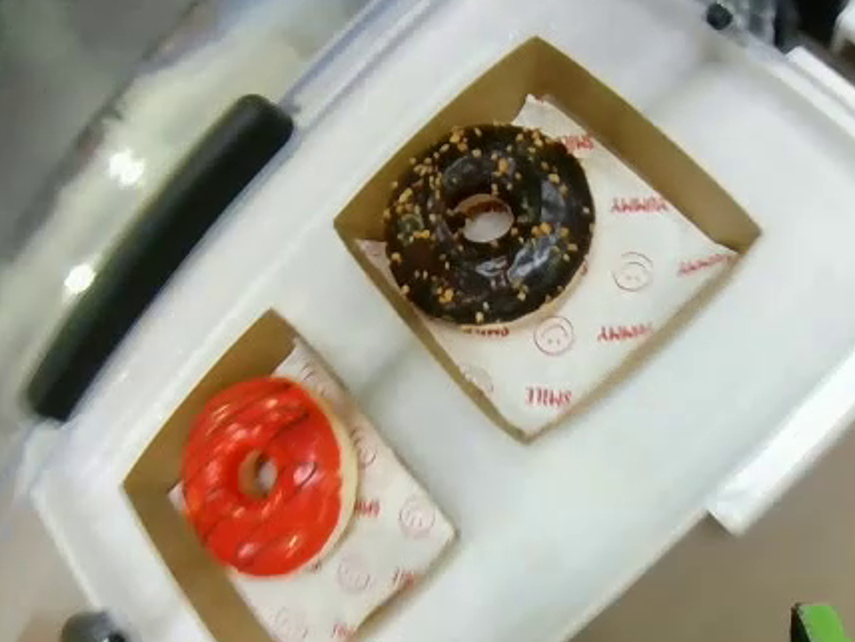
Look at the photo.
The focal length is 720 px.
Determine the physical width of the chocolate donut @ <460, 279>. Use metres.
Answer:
0.089 metres.
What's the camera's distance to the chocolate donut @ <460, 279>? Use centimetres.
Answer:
29.9 centimetres.
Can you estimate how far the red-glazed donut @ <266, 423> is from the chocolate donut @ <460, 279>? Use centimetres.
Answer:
10.7 centimetres.
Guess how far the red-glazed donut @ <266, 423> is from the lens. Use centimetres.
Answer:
31.0 centimetres.
